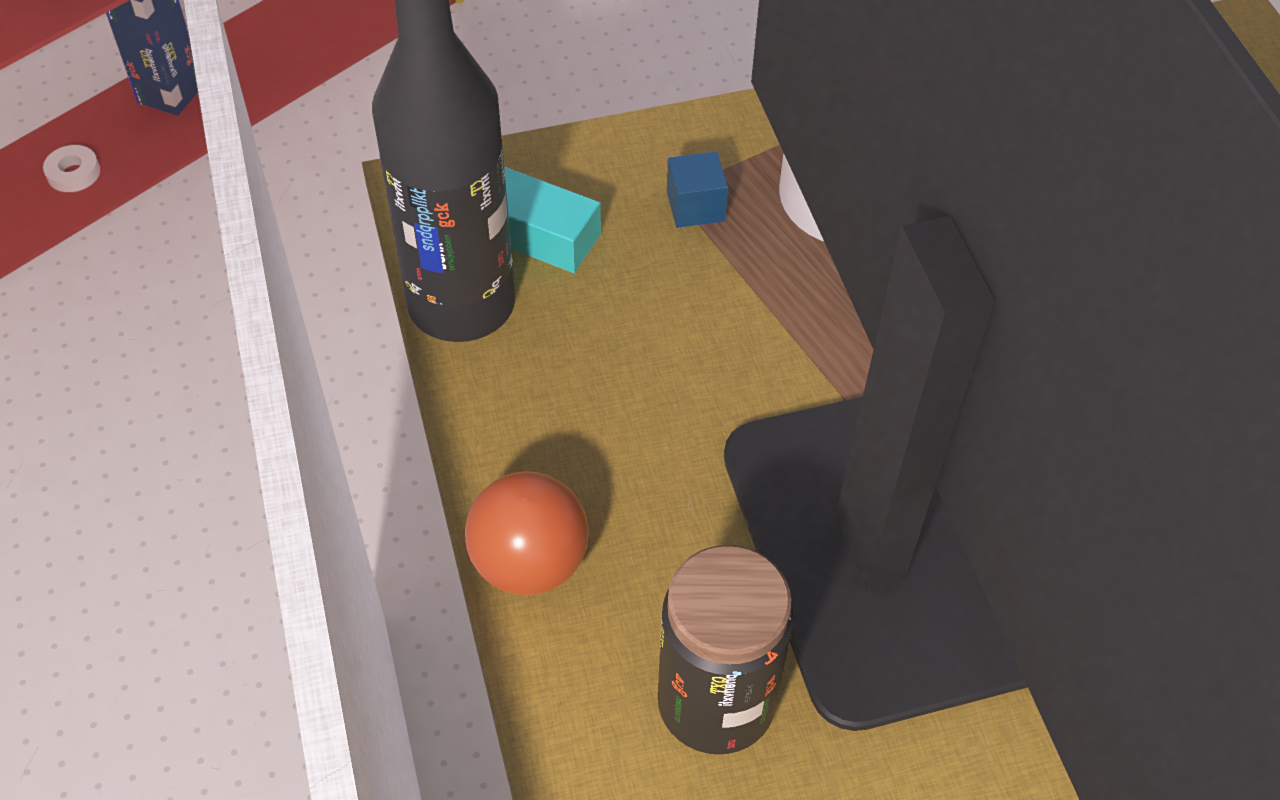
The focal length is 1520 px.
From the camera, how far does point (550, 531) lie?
879 millimetres

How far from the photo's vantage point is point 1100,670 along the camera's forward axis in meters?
0.683

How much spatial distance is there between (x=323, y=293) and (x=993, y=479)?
4.566 feet

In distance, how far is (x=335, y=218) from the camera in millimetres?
2080

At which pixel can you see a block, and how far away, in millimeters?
(550, 221), 1058 millimeters

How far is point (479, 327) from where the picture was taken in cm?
103.3

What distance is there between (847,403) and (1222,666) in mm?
446

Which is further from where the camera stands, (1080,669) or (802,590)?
(802,590)

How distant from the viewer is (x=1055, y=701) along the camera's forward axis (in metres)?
0.741

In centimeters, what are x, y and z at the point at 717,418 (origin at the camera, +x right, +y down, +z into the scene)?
(5.1, 1.2, 100.7)

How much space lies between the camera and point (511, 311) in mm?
1055

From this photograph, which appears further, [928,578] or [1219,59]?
[928,578]

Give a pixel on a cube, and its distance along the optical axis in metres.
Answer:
(696,189), 1.075 metres

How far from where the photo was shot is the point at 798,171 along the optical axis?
3.167ft

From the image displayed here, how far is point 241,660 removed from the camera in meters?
1.697

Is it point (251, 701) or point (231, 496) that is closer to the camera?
point (251, 701)

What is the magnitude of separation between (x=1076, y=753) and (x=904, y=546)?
0.188m

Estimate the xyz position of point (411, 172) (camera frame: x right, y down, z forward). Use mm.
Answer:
(-137, -136, 909)

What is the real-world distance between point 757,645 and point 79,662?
1.164m
